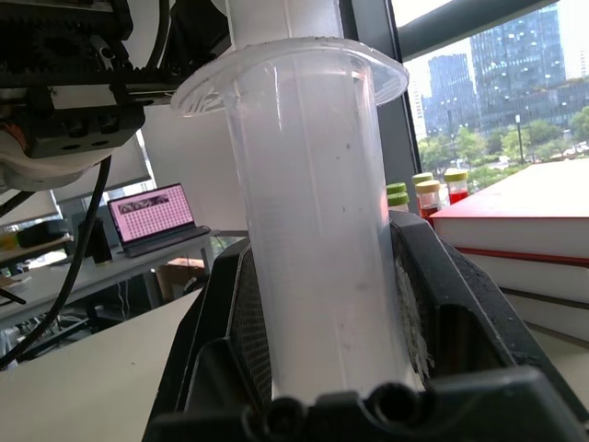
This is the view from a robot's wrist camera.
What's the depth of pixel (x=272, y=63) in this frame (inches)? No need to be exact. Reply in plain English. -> 3 inches, roughly.
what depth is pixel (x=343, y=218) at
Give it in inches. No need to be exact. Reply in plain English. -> Pixel (x=343, y=218) sits about 3 inches away.
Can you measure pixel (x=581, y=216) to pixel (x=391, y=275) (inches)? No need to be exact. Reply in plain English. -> About 9 inches apart.
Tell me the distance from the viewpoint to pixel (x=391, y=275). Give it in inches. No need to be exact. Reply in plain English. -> That's 3 inches.
